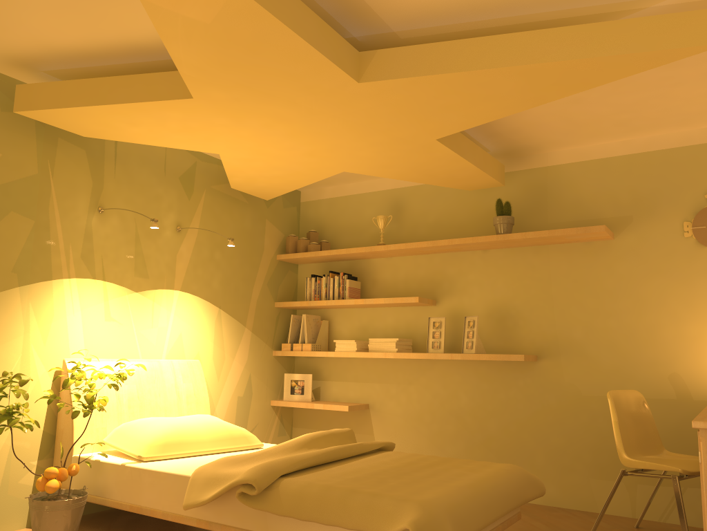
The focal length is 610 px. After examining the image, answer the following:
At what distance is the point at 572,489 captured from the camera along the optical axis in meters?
3.95

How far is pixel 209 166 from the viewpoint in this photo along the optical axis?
15.0 ft

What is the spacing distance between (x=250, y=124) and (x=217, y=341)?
186cm

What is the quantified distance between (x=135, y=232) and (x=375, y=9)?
86.7 inches

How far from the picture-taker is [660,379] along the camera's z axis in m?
3.77

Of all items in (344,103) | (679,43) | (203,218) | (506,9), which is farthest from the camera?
(203,218)

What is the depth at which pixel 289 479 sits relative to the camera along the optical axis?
2.54 meters

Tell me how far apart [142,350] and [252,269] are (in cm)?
121

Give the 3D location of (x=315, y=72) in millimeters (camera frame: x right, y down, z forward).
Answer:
(-164, -838, 2670)

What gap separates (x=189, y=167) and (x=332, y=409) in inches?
81.9

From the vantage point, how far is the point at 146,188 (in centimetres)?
406

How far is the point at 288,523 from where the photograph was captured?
2.47m

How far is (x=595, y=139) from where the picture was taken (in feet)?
13.4

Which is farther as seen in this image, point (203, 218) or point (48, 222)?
point (203, 218)

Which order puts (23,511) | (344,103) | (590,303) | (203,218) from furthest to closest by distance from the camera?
(203,218) → (590,303) → (23,511) → (344,103)

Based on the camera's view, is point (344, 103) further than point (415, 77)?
Yes

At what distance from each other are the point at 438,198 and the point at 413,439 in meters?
1.85

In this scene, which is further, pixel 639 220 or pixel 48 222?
pixel 639 220

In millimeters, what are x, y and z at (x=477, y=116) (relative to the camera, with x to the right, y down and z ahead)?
(629, -755, 3106)

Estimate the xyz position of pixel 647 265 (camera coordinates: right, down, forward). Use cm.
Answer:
(187, 0, 390)

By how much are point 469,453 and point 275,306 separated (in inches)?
75.7

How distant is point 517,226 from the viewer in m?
4.39

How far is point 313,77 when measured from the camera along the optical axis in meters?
2.71
